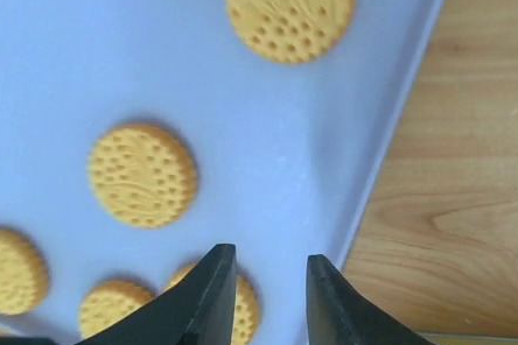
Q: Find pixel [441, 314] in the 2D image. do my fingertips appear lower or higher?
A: higher
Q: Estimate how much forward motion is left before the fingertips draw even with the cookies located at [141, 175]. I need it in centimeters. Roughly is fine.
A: 7
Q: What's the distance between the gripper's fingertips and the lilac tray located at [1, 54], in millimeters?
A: 168
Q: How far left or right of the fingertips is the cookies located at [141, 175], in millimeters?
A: left 58
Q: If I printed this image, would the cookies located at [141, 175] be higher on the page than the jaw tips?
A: yes
